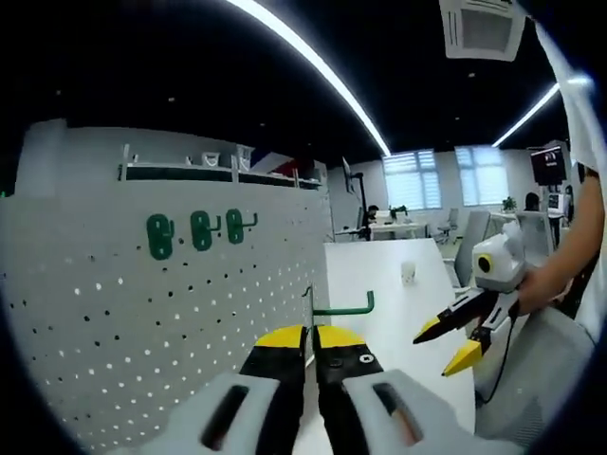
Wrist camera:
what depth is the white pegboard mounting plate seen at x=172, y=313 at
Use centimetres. Approximately 16.1 centimetres.
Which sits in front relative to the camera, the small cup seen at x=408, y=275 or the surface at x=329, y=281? The small cup seen at x=408, y=275.
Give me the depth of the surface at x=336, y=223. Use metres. Approximately 5.621 metres.
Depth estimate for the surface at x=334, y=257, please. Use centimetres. Approximately 143.4 centimetres.
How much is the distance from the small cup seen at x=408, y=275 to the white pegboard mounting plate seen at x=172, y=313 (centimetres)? Approximately 79.5 centimetres.
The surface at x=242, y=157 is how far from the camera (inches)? Approximately 110.4 inches.
